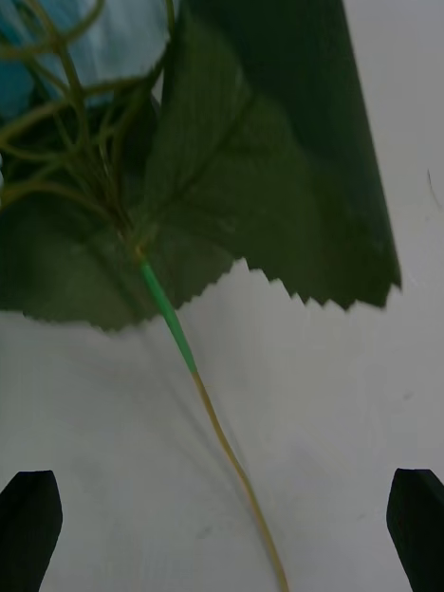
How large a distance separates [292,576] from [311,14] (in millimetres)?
244

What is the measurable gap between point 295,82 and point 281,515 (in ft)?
0.603

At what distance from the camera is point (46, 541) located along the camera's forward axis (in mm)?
87

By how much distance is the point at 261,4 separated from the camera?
4.82 inches

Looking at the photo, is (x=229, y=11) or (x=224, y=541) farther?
(x=224, y=541)

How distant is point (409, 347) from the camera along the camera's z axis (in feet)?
0.548

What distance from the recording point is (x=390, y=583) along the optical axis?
0.198 meters

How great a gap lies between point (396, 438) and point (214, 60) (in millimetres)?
177

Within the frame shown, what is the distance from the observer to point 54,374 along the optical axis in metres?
0.143

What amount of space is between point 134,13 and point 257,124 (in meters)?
0.054

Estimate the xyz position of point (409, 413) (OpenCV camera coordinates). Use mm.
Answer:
(88, 55, 175)

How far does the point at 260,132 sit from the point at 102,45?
0.059 m

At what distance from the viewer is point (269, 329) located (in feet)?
0.505

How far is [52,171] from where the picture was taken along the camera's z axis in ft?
0.397

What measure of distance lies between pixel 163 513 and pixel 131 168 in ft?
0.481

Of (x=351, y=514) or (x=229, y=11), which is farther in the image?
(x=351, y=514)

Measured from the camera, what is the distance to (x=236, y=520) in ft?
0.566

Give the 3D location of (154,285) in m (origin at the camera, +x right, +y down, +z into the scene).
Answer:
(-0.026, -0.004, 0.141)

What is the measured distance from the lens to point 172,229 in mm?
134

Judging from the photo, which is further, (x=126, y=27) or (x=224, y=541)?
(x=224, y=541)

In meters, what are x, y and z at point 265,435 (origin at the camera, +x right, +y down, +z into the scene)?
(0.019, 0.062, 0.165)
